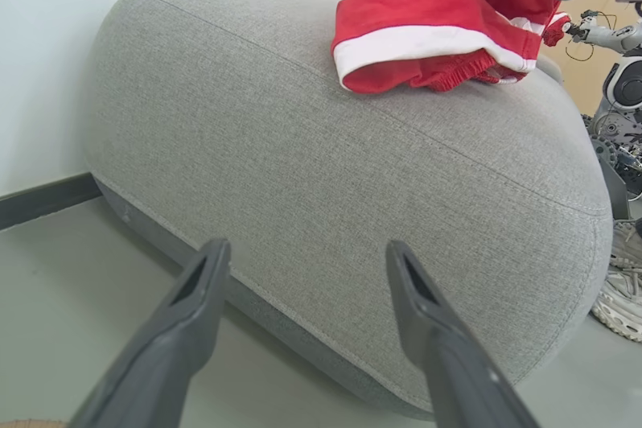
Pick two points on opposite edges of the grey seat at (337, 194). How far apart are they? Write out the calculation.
True size ≈ 52.3 cm
Endpoints: (83, 104), (598, 288)
Size in pixels = √((598 − 83)² + (288 − 104)²) = 547 px
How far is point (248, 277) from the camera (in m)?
0.40
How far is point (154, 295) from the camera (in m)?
0.50
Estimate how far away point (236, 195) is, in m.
0.37
